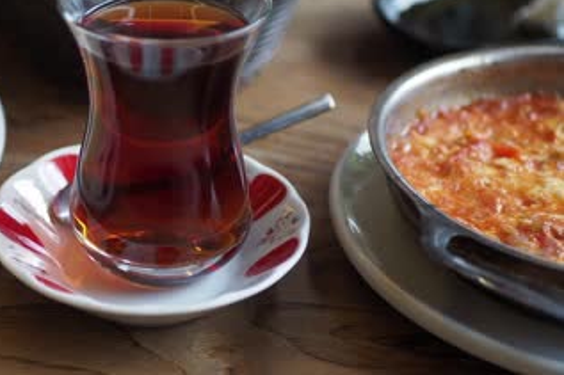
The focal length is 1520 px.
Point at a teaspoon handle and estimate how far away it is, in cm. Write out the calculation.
Position in the image: (289, 118)
Edge pixels: (241, 139), (335, 100)
Span in pixels = √((335 − 241)² + (139 − 100)²) = 102 px
Actual span ≈ 3.7 cm
Distance = focal length × actual span ÷ span in pixels = 1520 × 3.7 ÷ 102 = 55.1 cm
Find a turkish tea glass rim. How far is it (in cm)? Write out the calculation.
Position in the image: (162, 39)
Edge pixels: (57, 0), (271, 4)
Span in pixels = √((271 − 57)² + (4 − 0)²) = 214 px
Actual span ≈ 6.6 cm
Distance = focal length × actual span ÷ span in pixels = 1520 × 6.6 ÷ 214 = 46.9 cm
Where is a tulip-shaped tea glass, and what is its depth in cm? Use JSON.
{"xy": [162, 112], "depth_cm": 47.6}
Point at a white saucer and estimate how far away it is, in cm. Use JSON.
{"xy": [118, 295], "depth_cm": 48.8}
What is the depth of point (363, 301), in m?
0.509
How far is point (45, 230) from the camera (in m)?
0.510
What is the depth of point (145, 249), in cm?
48.7
